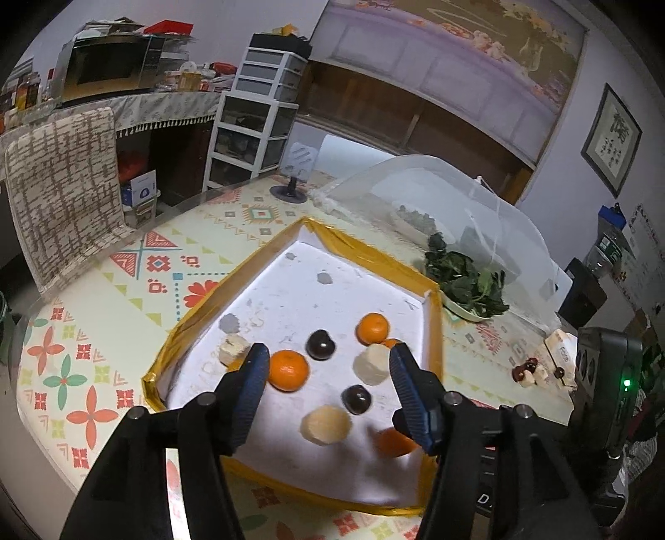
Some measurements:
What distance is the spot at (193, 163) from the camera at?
133.9 centimeters
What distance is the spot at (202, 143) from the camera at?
125.2 centimeters
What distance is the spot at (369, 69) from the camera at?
108.2 centimeters
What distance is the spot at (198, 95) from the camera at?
97.7 centimeters
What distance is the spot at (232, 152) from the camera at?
132.8 centimeters
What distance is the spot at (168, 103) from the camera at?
83.1 centimeters
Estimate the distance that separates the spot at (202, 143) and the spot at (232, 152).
21.3 centimeters
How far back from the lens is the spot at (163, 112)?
83.9 centimeters
